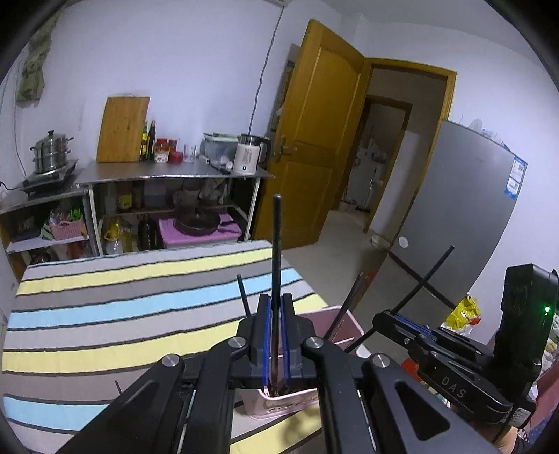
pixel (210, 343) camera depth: 33 centimetres
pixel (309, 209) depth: 191 centimetres
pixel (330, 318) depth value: 29 centimetres
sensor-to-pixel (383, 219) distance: 275 centimetres
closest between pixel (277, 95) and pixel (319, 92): pixel (319, 92)
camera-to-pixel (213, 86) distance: 117 centimetres
